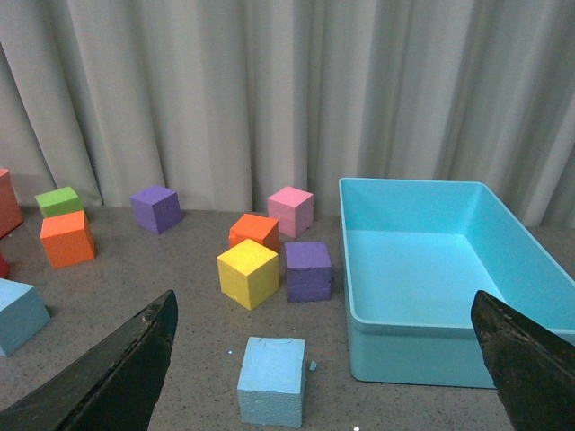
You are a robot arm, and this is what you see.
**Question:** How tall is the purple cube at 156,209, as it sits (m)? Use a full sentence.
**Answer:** The purple cube at 156,209 stands 0.063 m high.

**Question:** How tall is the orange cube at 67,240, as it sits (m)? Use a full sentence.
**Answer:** The orange cube at 67,240 rises 0.064 m from the table.

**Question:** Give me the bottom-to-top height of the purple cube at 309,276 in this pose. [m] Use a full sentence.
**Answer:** The purple cube at 309,276 rises 0.063 m from the table.

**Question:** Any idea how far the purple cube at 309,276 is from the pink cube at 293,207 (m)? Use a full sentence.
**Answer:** From the purple cube at 309,276 to the pink cube at 293,207 it is 0.171 m.

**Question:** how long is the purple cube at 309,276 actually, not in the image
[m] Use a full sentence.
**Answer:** At full length, the purple cube at 309,276 measures close to 0.082 m.

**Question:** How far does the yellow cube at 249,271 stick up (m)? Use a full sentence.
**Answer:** The yellow cube at 249,271 rises 0.066 m from the table.

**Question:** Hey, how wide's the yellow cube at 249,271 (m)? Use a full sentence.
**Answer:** For the yellow cube at 249,271, the width is 0.097 m.

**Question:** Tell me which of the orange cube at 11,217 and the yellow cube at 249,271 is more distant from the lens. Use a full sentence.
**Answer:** Of the pair the orange cube at 11,217 and the yellow cube at 249,271, the one farther out is the orange cube.

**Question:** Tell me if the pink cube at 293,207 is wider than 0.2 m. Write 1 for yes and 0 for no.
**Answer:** 0

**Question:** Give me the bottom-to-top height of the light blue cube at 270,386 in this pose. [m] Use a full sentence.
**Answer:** In this pose, the height of the light blue cube at 270,386 is 0.057 m.

